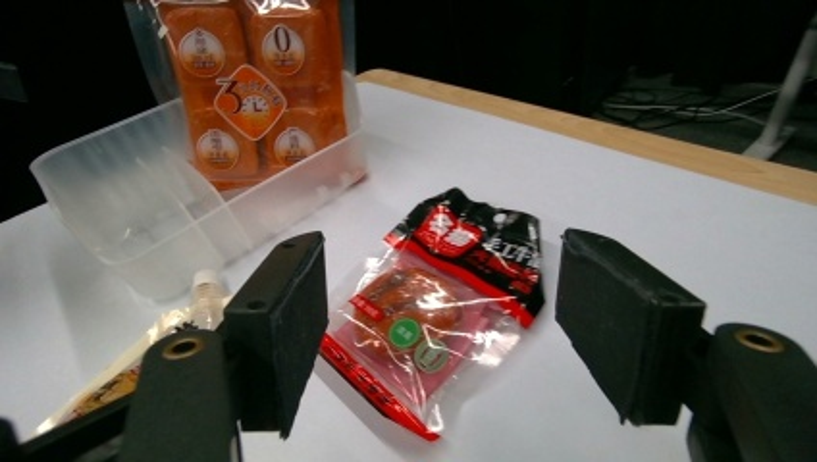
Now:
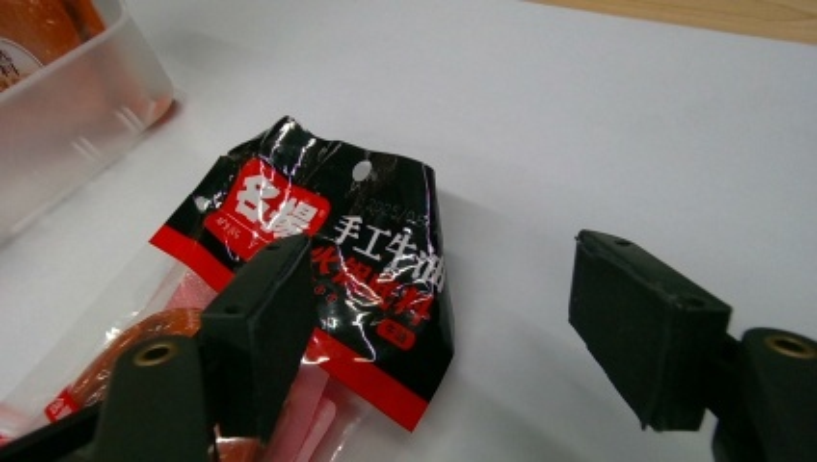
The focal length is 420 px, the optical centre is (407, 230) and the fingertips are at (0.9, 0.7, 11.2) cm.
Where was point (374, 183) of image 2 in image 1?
[507, 224]
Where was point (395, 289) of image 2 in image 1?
[519, 270]
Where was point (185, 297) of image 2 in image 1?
[410, 265]
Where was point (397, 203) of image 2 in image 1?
[520, 233]
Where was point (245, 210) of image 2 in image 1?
[436, 230]
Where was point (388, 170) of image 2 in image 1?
[514, 218]
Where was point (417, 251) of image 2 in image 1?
[530, 254]
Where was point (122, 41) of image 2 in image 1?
[355, 140]
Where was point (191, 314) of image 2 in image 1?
[416, 271]
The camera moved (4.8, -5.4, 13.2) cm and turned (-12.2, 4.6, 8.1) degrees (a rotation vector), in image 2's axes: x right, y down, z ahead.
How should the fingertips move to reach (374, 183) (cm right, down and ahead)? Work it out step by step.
In image 1: (507, 224)
Lens distortion: small
With the camera's turn undone = (507, 224) rotated by (12.2, -4.6, -8.1) degrees = (466, 122)
Shift in x = 466 − 374 = 92 px
Pixels from centre = 466 − 407 = 59 px
Depth = (focal length × move right − pixels from centre × move ahead) ÷ shift = (420 × 4.8 − 59 × 13.2) ÷ 92 = (2016 − 778.8) ÷ 92 = 1237.2 ÷ 92 = 13.4 cm
Right of the camera = (x − centre x) × depth ÷ focal length = (374 − 407) × 13.4 ÷ 420 = -1.1 cm
Down from the camera = (y − centre y) × depth ÷ focal length = (183 − 230) × 13.4 ÷ 420 = -1.5 cm
From the fingertips = (right, down, depth) − fingertips = (-1.1, -1.5, 13.4) − (0.9, 0.7, 11.2) = (-2.0, -2.2, 2.2) cm
Is that point where the fingertips would close? no
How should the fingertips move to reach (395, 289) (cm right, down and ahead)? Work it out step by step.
In image 1: (519, 270)
Lens distortion: small
With the camera's turn undone = (519, 270) rotated by (12.2, -4.6, -8.1) degrees = (482, 167)
Shift in y = 167 − 289 = -122 px
Pixels from centre = 167 − 230 = -63 px
Depth = (focal length × move down − pixels from centre × move ahead) ÷ shift = (420 × (-5.4) − (-63) × 13.2) ÷ (-122) = (-2268 − (-831.6)) ÷ (-122) = -1436.4 ÷ (-122) = 11.8 cm
Right of the camera = (x − centre x) × depth ÷ focal length = (395 − 407) × 11.8 ÷ 420 = -0.3 cm
Down from the camera = (y − centre y) × depth ÷ focal length = (289 − 230) × 11.8 ÷ 420 = 1.7 cm
From the fingertips = (right, down, depth) − fingertips = (-0.3, 1.7, 11.8) − (0.9, 0.7, 11.2) = (-1.2, 1.0, 0.6) cm
Is that point where the fingertips would close? maybe
